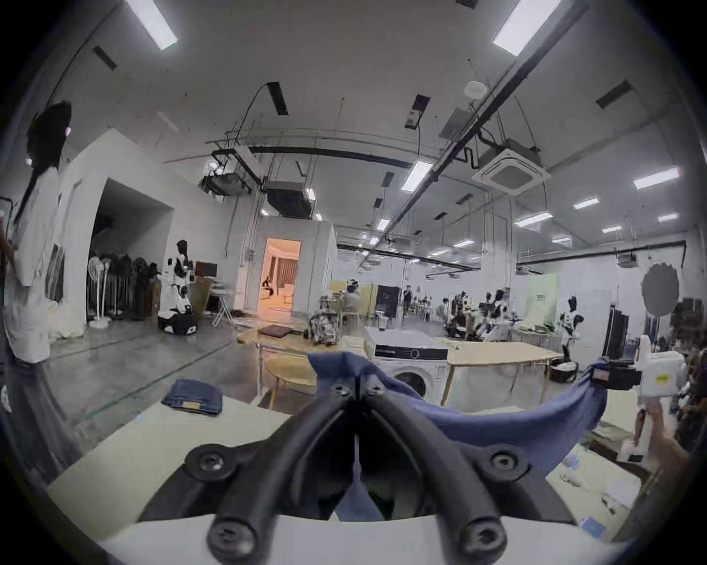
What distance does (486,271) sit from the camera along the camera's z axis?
6.06m

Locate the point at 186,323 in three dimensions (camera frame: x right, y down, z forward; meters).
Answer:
(-2.671, 0.641, 2.630)

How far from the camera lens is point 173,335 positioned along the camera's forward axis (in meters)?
2.51

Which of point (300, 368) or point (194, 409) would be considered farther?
point (300, 368)

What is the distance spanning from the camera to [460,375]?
306.8 cm

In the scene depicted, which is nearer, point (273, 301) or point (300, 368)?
point (300, 368)

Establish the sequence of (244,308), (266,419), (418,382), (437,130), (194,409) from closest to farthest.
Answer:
(194,409) → (266,419) → (418,382) → (437,130) → (244,308)

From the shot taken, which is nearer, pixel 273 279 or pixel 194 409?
pixel 194 409

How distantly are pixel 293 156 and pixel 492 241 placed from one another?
7.17 meters

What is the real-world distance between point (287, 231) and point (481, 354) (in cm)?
605.9

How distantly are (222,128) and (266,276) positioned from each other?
16.284ft

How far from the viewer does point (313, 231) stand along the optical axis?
6260 millimetres

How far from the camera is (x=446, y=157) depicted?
3055mm

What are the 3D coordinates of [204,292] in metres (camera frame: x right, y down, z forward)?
(-3.326, 0.211, 3.916)

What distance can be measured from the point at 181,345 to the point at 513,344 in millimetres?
4565

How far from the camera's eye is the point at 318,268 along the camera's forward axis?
623.4 centimetres

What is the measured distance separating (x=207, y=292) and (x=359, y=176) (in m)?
6.17

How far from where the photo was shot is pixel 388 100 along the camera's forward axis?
134.05 inches

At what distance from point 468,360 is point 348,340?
104.5 cm

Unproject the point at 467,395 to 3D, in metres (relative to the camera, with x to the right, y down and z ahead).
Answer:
(1.512, 1.510, 2.281)

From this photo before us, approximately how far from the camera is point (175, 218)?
339.0cm

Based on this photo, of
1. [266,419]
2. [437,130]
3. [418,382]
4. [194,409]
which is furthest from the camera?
[437,130]

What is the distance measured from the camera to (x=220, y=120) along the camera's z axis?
12.830 feet
